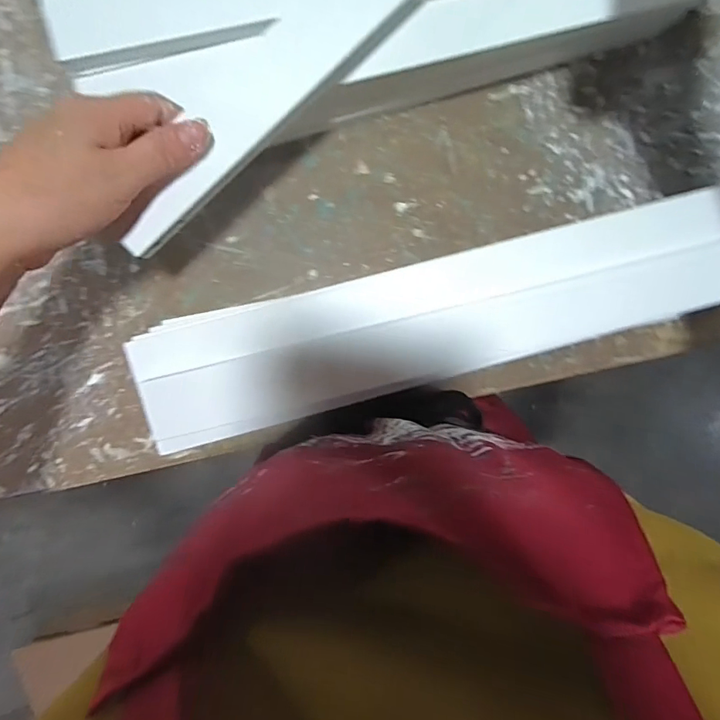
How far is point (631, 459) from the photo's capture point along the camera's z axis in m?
1.370

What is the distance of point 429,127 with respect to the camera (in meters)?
0.376

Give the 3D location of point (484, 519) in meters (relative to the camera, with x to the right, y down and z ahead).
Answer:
(0.053, 0.067, 0.198)

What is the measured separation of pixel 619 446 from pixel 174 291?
4.489 ft

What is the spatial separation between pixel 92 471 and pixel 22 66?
1.076 feet

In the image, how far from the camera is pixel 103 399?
1.350ft

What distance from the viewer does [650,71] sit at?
0.371m

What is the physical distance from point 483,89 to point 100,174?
0.300m

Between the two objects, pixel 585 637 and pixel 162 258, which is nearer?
pixel 585 637

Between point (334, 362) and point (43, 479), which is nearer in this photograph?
point (334, 362)

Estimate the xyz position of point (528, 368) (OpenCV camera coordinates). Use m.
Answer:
(0.152, 0.007, 0.409)

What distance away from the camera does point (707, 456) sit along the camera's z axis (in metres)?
1.456

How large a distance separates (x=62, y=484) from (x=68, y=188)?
29.7 centimetres

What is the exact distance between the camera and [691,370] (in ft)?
4.791

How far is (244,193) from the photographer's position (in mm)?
382

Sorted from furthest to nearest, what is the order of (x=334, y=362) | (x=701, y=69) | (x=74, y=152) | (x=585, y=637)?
(x=701, y=69) > (x=334, y=362) > (x=74, y=152) > (x=585, y=637)

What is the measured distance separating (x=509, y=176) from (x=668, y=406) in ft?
4.942

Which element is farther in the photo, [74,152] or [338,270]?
[338,270]

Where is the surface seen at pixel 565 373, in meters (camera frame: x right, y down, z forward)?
(0.186, 0.011, 0.408)

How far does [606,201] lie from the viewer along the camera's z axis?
0.387m

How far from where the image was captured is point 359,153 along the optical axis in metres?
0.376

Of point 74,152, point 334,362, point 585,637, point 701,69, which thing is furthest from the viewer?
point 701,69

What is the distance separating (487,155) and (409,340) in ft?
0.614
